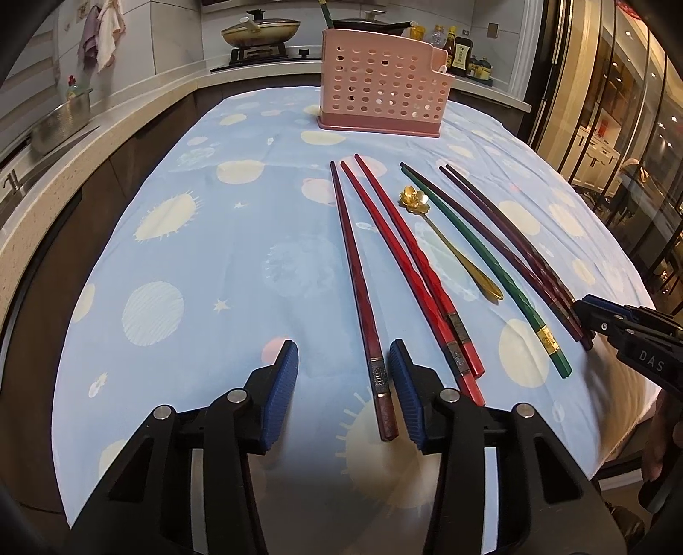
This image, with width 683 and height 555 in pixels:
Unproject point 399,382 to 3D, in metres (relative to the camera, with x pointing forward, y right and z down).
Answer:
(0.100, 0.024, 0.043)

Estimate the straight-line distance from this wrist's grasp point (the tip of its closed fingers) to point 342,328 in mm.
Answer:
9

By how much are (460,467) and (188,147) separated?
0.391 m

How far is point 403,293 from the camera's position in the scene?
0.500ft

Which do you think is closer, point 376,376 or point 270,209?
point 376,376

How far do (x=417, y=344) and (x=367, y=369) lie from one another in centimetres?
3.1

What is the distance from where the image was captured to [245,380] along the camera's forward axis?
0.371 feet

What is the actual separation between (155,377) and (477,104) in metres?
1.172

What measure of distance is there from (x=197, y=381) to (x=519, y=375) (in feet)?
0.577

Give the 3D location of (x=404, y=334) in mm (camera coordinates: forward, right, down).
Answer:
(135, 33, 31)

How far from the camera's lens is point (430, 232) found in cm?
19.1

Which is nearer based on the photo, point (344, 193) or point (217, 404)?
point (217, 404)

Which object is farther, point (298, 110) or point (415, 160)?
point (298, 110)

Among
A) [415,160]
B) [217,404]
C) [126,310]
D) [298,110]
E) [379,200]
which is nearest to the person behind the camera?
[217,404]

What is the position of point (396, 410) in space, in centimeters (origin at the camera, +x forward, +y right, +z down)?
(10.9, 2.5, 6.2)

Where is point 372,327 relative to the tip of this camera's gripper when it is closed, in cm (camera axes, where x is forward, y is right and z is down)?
(0.3, 1.6, -0.9)

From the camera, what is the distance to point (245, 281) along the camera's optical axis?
150mm

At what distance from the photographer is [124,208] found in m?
0.340

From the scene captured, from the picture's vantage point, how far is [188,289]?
0.467 feet

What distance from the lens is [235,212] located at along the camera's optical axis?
0.619 feet

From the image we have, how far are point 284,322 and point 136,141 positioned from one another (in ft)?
1.668

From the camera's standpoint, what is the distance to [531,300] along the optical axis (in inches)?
6.12

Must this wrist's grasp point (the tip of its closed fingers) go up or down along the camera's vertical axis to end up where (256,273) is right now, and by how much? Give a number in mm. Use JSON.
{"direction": "up", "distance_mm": 37}

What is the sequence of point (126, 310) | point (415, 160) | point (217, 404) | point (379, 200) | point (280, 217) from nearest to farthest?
point (217, 404) < point (126, 310) < point (280, 217) < point (379, 200) < point (415, 160)

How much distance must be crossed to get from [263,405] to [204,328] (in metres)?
0.074

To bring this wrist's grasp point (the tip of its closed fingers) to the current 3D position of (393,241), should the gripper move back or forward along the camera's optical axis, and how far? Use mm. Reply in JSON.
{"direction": "forward", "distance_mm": 46}

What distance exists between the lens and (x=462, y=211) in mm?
209
